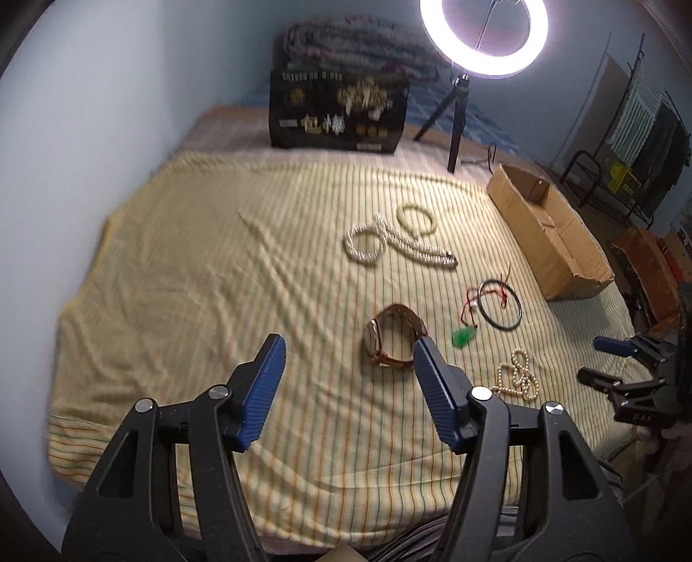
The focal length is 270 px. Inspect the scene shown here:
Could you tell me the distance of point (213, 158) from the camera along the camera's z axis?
1.225ft

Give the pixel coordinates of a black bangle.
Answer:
[501, 304]

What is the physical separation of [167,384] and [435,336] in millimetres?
261

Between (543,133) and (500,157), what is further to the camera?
(543,133)

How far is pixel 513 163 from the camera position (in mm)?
595

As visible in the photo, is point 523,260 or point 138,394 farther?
point 523,260

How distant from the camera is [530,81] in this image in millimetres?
1171

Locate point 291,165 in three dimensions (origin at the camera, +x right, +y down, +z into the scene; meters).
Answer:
(-0.084, -0.168, 0.384)

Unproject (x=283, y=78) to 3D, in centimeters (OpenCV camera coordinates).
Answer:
(-9.9, -31.1, 33.4)

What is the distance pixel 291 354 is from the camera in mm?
222

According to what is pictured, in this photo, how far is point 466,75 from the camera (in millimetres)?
364

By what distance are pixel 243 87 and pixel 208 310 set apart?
2.581 ft

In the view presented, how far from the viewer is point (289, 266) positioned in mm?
274

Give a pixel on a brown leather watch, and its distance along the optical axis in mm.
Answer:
(396, 341), 247 mm

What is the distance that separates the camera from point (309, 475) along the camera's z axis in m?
0.16

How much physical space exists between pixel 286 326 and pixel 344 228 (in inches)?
5.69

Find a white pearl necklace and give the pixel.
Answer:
[398,244]

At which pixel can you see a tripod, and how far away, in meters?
(459,108), 0.406 meters

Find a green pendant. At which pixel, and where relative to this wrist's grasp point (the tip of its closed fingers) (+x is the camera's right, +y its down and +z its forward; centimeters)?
(464, 337), offset (12.3, 3.2, 12.4)

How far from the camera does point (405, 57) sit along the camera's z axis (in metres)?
0.86

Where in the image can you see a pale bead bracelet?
[416, 219]

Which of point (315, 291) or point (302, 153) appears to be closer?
point (315, 291)

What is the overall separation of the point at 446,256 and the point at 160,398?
1.129ft
